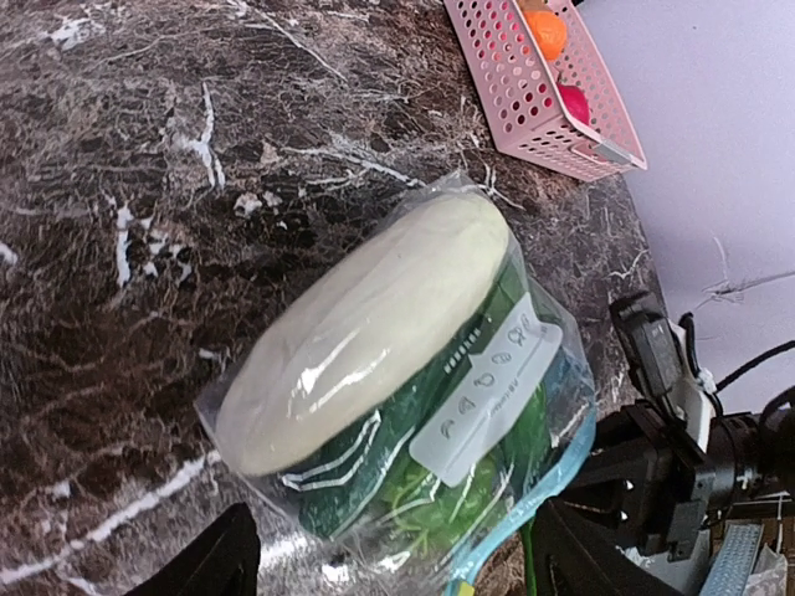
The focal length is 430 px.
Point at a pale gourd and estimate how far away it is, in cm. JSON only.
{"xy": [379, 316], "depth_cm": 17.4}
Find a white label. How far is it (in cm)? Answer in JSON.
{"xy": [487, 402], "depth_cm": 18.8}
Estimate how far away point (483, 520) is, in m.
0.191
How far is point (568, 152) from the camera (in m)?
0.372
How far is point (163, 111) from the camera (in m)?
0.195
